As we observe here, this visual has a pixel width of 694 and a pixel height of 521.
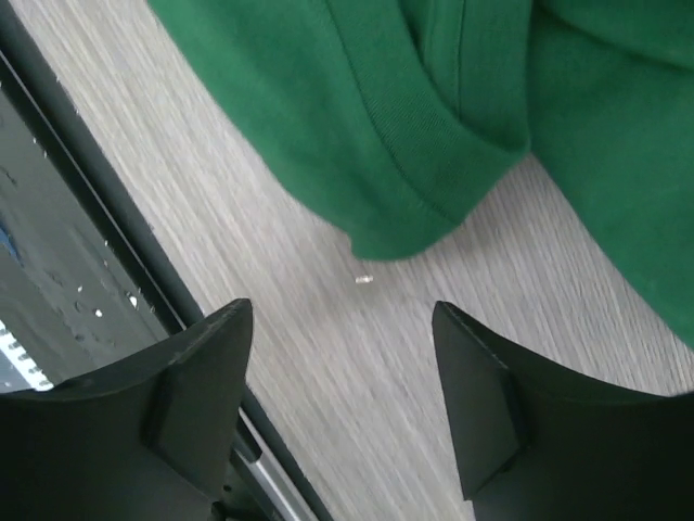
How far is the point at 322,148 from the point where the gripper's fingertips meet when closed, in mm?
59

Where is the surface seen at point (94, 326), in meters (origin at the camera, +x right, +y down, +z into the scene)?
(-0.156, 0.041, 0.259)

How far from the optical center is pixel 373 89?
5.55 inches

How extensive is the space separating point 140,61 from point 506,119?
0.163 metres

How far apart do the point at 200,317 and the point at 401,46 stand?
18.4 centimetres

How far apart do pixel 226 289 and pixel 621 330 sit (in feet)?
0.656

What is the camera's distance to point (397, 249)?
0.163 meters

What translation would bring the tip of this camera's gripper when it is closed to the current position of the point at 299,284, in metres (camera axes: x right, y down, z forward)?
(-0.023, -0.005, 0.073)

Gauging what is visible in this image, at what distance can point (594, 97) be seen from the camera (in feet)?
0.495

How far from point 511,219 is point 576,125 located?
0.156 feet

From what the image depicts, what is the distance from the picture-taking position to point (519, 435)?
0.074 meters

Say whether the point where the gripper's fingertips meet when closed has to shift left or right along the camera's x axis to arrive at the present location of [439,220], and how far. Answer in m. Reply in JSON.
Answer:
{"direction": "right", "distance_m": 0.035}

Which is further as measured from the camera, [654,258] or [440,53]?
[654,258]

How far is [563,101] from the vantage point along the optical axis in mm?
151

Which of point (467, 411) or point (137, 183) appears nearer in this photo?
point (467, 411)

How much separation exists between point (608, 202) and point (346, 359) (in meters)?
0.147

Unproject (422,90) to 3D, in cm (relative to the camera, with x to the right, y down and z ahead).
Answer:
(2.4, -5.6, 14.0)

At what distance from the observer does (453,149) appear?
0.467 ft

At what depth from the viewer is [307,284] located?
0.221 meters

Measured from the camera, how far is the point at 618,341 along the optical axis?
201mm

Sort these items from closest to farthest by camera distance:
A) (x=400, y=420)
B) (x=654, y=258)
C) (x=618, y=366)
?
(x=654, y=258) → (x=618, y=366) → (x=400, y=420)

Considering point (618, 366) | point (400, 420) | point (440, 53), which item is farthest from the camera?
point (400, 420)

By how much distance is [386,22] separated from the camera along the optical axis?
13.4cm

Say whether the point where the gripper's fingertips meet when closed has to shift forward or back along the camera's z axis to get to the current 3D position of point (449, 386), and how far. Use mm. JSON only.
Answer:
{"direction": "back", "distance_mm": 23}

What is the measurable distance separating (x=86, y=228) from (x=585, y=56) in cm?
25.1

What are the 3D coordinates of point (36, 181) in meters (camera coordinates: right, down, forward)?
(-0.170, -0.043, 0.229)

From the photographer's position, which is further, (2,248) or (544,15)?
(2,248)
